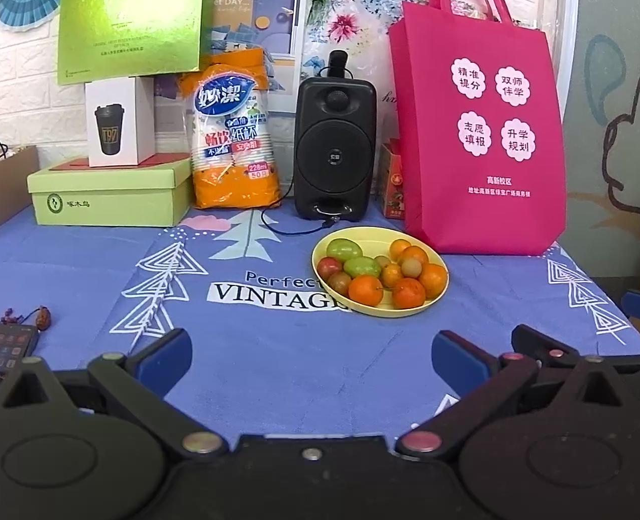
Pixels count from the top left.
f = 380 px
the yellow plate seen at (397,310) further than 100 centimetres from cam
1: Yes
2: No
2
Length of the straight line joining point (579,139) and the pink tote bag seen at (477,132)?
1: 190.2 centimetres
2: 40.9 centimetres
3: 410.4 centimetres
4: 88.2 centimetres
2
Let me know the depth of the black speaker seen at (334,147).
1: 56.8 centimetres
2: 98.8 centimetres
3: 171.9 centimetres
1
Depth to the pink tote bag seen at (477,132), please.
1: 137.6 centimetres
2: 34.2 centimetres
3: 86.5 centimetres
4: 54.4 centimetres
4
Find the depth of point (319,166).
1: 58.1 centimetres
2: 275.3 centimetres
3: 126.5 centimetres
1
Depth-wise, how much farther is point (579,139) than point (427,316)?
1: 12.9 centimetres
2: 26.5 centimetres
2
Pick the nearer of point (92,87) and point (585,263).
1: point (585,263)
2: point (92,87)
2
